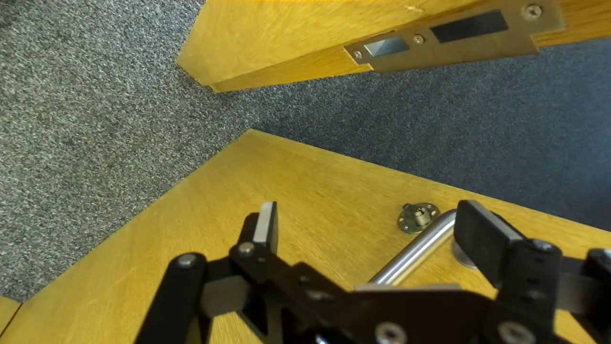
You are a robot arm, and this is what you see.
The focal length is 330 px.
Q: The wooden door at 295,181 vs the lock cylinder at 418,217, which is nearer the lens? Return JSON.
A: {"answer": "lock cylinder"}
Q: The silver lever door handle at 415,251 vs the spot at pixel 363,142, which is nearer the lens? Return JSON.
A: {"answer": "silver lever door handle at 415,251"}
Q: The spot at pixel 189,239 vs the spot at pixel 329,131, which is nearer the lens? Return JSON.
A: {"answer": "spot at pixel 189,239"}
Q: The spot at pixel 139,91 vs the spot at pixel 372,43, which is nearer the lens? Return JSON.
A: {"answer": "spot at pixel 372,43"}
Q: The spot at pixel 603,69 vs the spot at pixel 111,265, which is nearer the lens? Return JSON.
A: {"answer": "spot at pixel 111,265"}
Q: Judging from the image, how far is the spot at pixel 363,142 from the lock cylinder at 418,217 in cm? Return JSON.
A: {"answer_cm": 110.9}
